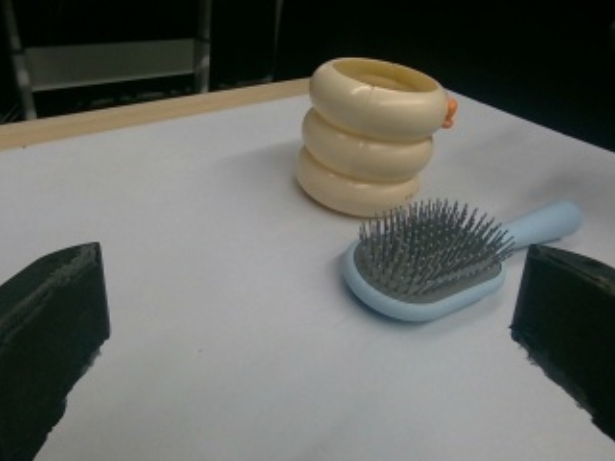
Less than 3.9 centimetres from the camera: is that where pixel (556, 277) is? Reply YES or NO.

NO

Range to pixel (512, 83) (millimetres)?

Around 1058 millimetres.

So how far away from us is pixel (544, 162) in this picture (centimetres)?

That's 50 centimetres.

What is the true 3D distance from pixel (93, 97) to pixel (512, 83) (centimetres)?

~157 centimetres

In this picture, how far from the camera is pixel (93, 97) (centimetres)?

171 centimetres, roughly.

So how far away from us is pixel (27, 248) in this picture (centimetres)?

The depth is 24 centimetres.

